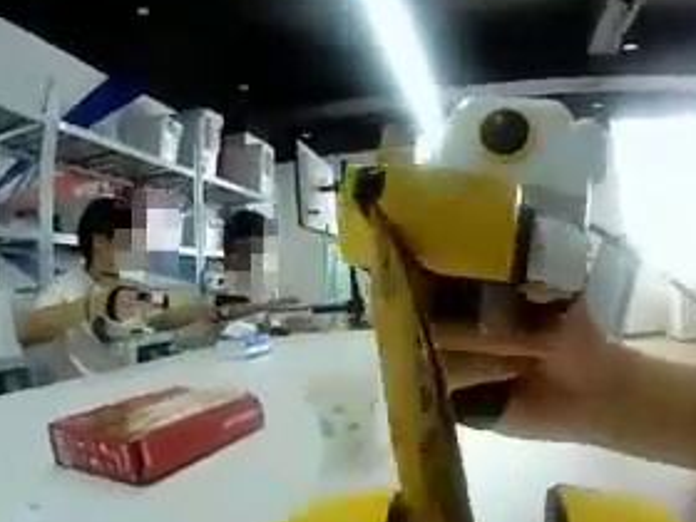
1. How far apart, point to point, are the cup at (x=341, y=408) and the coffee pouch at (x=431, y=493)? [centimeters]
41.3 centimeters.
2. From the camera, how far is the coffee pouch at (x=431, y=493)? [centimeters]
10.5 centimeters.
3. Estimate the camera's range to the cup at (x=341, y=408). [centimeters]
50.6 centimeters.
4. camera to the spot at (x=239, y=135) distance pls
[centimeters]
468.3 centimeters.
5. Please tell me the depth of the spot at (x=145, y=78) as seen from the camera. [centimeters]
384.3 centimeters.
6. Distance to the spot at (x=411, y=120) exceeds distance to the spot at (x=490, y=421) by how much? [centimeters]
489.1 centimeters.
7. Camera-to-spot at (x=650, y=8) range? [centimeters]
297.9 centimeters.
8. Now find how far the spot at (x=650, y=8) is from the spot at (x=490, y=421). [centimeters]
387.3 centimeters.
